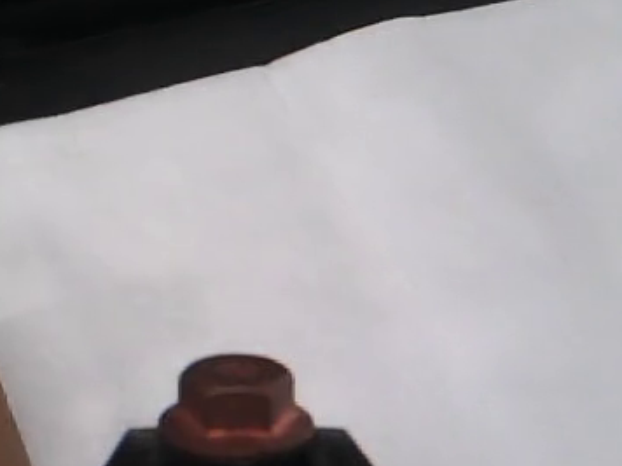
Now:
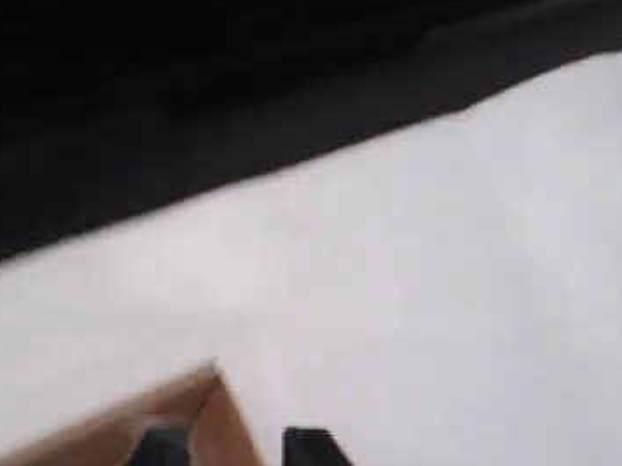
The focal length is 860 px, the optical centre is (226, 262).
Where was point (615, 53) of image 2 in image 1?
[430, 16]
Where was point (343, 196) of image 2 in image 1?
[144, 141]
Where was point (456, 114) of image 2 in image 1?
[267, 66]
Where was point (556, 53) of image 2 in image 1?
[371, 12]
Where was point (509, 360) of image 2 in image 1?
[302, 304]
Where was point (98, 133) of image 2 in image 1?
out of view
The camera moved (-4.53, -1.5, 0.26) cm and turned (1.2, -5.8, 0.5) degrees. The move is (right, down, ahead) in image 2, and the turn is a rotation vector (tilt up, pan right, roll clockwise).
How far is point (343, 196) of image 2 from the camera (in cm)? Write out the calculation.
Same point in image 1: (144, 141)
Lens distortion: small
Corrected for the turn = (144, 141) rotated by (-1.2, 5.8, -0.5) degrees = (230, 160)
Disparity in x = 230 − 343 = -113 px
Pixels from centre = 230 − 226 = 4 px
Depth = (focal length × move right − pixels from centre × move ahead) / disparity = (860 × (-4.53) − 4 × 0.26) / (-113) = (-3895.8 − 1.04) / (-113) = -3896.84 / (-113) = 34.5 cm
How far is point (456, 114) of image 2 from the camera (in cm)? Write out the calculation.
Same point in image 1: (267, 66)
Lens distortion: small
Corrected for the turn = (267, 66) rotated by (-1.2, 5.8, -0.5) degrees = (353, 82)
Disparity in x = 353 − 456 = -103 px
Pixels from centre = 353 − 226 = 127 px
Depth = (focal length × move right − pixels from centre × move ahead) / disparity = (860 × (-4.53) − 127 × 0.26) / (-103) = (-3895.8 − 33.02) / (-103) = -3928.82 / (-103) = 38.1 cm
